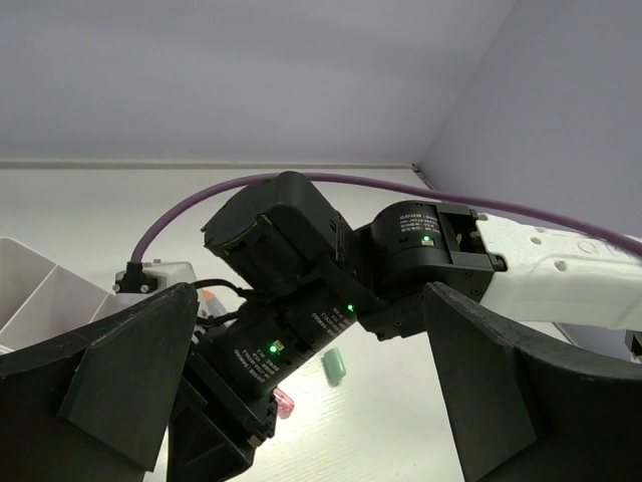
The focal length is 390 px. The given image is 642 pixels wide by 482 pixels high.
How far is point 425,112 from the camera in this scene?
0.991 m

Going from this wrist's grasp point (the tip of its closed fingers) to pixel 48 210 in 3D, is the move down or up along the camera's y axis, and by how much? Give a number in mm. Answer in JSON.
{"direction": "up", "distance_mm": 69}

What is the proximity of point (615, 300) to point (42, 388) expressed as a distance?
0.304 m

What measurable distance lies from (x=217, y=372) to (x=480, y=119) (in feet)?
3.017

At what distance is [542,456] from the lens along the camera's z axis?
70 millimetres

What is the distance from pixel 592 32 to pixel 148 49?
2.619ft

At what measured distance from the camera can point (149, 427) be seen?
109 mm

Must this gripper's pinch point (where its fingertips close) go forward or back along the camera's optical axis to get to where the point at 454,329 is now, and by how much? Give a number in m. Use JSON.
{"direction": "back", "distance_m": 0.037}

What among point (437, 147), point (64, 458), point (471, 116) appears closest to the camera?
point (64, 458)

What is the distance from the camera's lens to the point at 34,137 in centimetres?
62.8

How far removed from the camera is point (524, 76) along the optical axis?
853 mm

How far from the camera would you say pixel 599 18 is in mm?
726

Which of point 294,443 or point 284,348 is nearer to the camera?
point 284,348

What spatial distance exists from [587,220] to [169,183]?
2.650ft

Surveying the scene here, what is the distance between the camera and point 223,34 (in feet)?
2.106

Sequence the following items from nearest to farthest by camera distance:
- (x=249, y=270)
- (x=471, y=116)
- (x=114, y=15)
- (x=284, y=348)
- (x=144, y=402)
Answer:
(x=144, y=402), (x=249, y=270), (x=284, y=348), (x=114, y=15), (x=471, y=116)

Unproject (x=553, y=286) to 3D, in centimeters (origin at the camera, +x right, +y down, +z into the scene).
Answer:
(14.4, 2.5, 24.5)

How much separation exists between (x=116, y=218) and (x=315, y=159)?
48.6 cm

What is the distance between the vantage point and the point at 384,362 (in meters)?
0.582

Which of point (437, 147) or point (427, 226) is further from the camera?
point (437, 147)

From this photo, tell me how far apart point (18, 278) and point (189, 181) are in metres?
0.365

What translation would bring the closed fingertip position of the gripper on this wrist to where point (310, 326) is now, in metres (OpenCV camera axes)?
(-0.003, 0.036, 0.106)

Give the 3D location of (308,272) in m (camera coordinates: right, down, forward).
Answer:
(-0.009, 0.016, 0.238)

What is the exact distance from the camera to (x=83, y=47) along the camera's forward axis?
0.568 metres

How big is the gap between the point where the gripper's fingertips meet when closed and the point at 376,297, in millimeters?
93

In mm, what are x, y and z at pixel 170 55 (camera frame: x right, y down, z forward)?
(-249, -309, 630)

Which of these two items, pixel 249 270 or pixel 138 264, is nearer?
pixel 249 270
